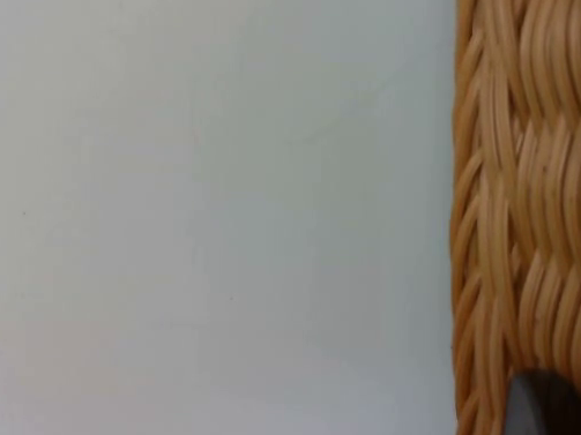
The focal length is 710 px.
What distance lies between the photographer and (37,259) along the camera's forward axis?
0.22 meters

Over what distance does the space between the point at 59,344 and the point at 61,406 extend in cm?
1.9

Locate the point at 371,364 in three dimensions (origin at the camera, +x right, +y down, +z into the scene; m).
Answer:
(0.031, 0.056, 0.270)

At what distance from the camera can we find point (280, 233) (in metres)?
0.25

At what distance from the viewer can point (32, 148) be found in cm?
21.7

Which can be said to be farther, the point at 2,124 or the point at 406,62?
the point at 406,62

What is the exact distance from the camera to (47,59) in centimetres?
21.9

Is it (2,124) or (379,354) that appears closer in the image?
(2,124)

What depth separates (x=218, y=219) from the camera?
243mm

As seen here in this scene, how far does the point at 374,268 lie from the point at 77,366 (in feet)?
0.36

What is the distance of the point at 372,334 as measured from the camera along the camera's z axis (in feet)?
0.89

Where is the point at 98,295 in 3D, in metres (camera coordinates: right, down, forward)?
(-0.060, 0.025, 0.226)

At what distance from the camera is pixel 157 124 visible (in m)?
0.23

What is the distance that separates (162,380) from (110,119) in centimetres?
8.6

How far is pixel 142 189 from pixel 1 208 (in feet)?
0.14

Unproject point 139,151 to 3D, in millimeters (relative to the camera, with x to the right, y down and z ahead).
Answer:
(-48, -21, 231)

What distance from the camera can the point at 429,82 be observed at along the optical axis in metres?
0.28

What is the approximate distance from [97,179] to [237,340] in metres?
0.07

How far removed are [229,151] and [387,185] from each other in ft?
0.21

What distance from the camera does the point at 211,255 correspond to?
0.793 ft
